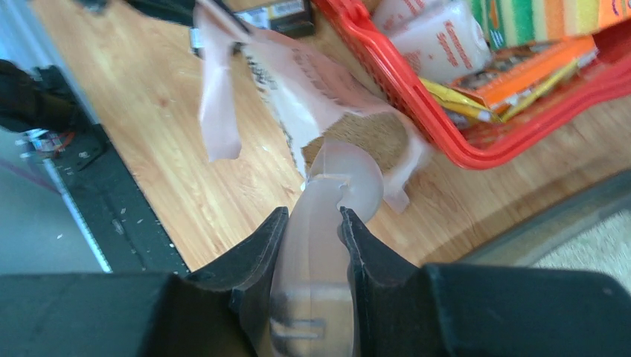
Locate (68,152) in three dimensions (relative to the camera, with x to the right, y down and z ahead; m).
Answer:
(-0.428, -0.043, 0.556)

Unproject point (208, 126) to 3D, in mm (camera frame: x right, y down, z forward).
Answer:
(-52, -25, 162)

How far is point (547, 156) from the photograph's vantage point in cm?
41.3

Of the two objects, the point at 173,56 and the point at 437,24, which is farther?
the point at 173,56

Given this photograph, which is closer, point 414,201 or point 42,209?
point 414,201

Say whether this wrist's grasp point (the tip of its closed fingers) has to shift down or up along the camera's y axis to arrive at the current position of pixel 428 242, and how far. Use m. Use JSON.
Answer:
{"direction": "down", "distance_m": 0.072}

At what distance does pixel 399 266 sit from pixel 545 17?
12.41 inches

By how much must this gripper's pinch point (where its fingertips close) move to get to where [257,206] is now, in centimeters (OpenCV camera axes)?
(-7.8, 2.7, 33.9)

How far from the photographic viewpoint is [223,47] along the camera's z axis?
0.173 metres

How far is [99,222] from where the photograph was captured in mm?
538

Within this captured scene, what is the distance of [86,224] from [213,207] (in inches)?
9.30

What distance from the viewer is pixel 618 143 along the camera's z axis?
398 millimetres

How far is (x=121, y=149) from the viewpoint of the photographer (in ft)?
1.785

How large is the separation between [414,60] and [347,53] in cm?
15.9

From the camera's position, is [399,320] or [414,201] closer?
[399,320]

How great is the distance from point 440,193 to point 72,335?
1.484 ft

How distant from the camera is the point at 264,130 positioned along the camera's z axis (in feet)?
1.620

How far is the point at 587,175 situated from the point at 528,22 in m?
0.236

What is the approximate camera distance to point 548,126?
198 mm

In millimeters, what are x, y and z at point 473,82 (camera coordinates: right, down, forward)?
(156, -91, 307)

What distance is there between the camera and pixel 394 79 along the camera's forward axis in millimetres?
220

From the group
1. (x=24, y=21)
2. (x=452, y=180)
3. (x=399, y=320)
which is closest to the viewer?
(x=399, y=320)

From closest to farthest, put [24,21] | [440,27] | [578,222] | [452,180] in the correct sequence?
1. [440,27]
2. [578,222]
3. [452,180]
4. [24,21]

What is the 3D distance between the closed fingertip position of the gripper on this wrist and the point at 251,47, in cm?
11.4

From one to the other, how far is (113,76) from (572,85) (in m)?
0.640

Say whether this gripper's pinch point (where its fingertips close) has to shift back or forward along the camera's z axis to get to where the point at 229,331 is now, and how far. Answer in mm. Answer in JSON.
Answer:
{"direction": "back", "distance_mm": 93}

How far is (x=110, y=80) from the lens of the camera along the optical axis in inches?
21.94
